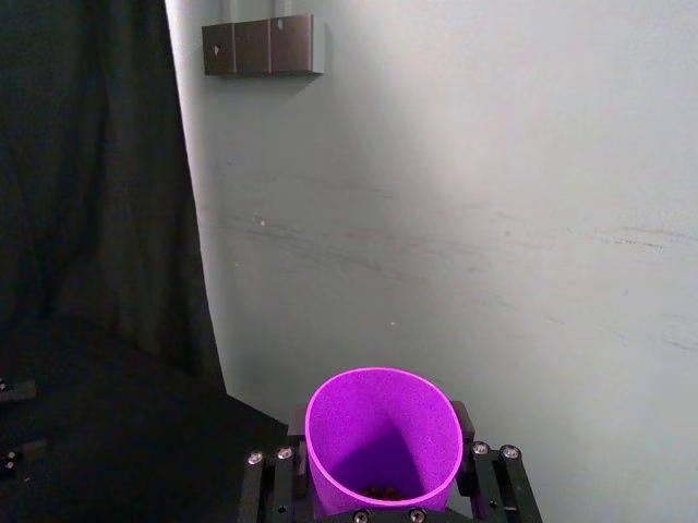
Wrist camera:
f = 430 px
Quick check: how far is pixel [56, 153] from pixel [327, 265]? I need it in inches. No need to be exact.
21 inches
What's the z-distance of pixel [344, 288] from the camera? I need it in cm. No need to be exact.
84 centimetres
